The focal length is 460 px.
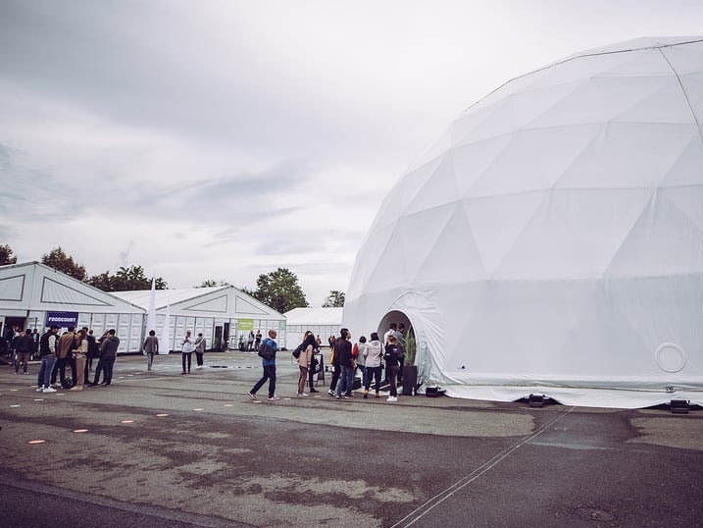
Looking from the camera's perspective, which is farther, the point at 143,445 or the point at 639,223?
the point at 639,223

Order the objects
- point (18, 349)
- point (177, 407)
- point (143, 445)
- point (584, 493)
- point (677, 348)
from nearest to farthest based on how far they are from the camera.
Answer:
1. point (584, 493)
2. point (143, 445)
3. point (677, 348)
4. point (177, 407)
5. point (18, 349)

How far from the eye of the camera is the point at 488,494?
4.67m

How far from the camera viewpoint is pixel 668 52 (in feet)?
42.8

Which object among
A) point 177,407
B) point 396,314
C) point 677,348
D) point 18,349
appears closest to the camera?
point 677,348

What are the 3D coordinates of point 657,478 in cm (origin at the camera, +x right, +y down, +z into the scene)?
(335, 233, 480)

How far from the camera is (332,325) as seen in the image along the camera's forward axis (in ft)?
157

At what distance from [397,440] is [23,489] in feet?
14.4

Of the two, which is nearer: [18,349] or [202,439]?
[202,439]

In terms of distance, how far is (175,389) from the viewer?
15.2m

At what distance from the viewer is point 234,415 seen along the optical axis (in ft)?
32.7

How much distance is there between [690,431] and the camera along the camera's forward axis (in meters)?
6.97

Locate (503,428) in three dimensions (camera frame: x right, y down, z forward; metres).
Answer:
(2.67, 2.80, 7.92)

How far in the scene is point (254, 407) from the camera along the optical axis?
36.2 feet

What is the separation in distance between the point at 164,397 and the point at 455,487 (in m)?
9.95

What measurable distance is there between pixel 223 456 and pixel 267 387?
9.24 m

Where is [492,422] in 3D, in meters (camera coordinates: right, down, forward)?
(2.66, 2.89, 8.50)

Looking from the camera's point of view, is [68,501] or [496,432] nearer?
[68,501]

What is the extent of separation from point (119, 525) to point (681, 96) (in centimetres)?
1465

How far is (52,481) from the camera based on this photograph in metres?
5.83

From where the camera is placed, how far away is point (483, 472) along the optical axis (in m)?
5.39

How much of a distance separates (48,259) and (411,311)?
69.2 m

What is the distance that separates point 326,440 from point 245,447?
1144 millimetres
